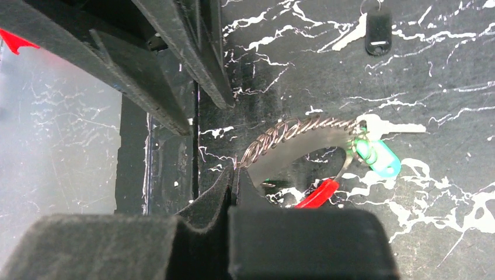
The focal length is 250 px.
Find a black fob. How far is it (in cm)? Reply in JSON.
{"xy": [379, 26], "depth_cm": 23.6}
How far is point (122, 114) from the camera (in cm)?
35.1
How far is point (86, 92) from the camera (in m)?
0.397
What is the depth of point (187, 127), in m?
0.165
